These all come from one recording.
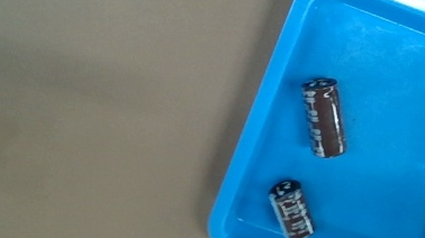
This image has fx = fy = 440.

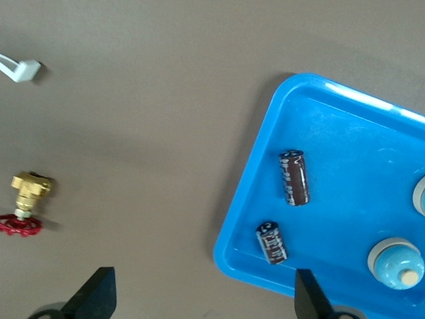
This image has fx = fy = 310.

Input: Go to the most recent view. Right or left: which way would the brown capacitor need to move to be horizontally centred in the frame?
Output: left
